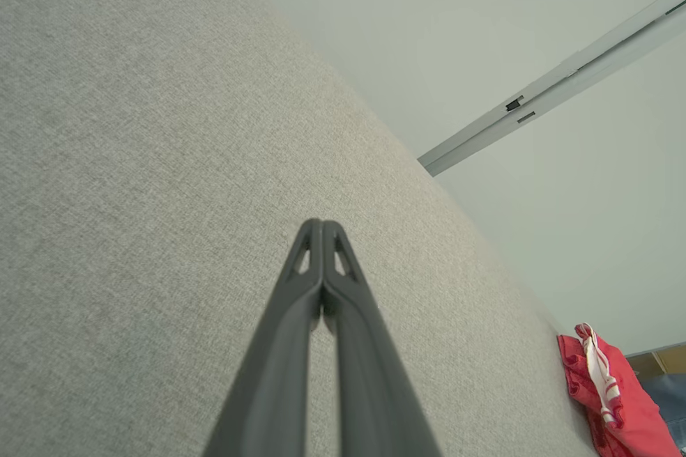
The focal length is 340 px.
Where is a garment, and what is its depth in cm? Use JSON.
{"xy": [637, 451], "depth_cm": 36.2}
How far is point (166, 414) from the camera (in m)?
0.133
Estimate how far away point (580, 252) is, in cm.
82.9
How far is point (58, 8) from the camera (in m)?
0.174
